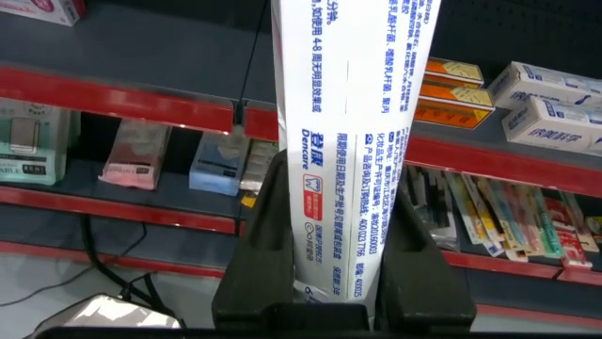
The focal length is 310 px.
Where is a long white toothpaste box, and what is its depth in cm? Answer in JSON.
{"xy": [548, 123], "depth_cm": 38.7}
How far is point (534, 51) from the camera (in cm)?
55.7
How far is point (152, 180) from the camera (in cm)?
72.9
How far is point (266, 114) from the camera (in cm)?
38.5
